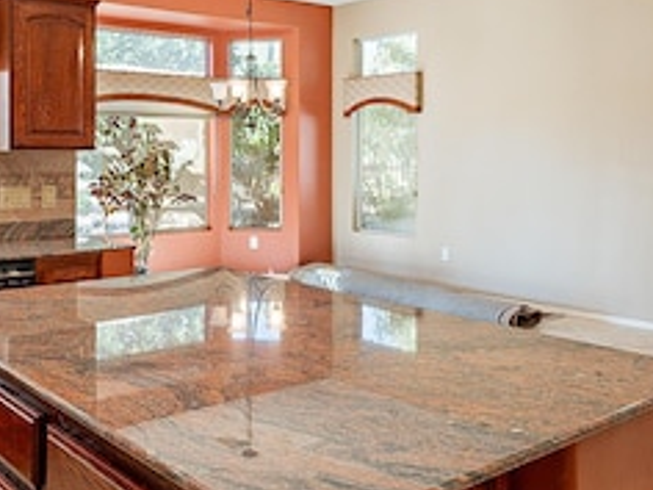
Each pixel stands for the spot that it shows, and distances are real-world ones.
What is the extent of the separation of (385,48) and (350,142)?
3.52ft

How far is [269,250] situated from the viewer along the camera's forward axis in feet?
27.4

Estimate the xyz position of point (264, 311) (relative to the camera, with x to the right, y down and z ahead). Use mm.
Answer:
(-176, 169, 2118)

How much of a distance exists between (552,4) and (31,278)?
499cm

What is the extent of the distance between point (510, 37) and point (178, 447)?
6332 mm

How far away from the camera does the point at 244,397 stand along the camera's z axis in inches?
55.2

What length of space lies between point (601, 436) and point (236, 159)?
7.05 m

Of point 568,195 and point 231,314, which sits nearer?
point 231,314

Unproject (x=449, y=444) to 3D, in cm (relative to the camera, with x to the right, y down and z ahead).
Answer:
(18, 29, 122)

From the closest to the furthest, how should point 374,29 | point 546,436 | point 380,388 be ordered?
point 546,436 < point 380,388 < point 374,29

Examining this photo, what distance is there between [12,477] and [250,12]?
660 cm

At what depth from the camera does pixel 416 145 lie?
308 inches

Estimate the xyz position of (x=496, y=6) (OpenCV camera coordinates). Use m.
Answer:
(1.49, -2.14, 6.91)

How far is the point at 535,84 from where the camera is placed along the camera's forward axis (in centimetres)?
673

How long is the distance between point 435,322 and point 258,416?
0.86m

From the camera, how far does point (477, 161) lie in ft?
23.8

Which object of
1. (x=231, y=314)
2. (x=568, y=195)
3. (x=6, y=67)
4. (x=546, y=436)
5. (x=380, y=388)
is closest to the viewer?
(x=546, y=436)

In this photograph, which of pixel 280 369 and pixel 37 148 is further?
pixel 37 148

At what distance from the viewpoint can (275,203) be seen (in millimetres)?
8344

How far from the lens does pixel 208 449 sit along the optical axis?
3.78ft

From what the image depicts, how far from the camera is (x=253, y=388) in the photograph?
1.45 meters

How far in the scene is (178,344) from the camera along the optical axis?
174 centimetres
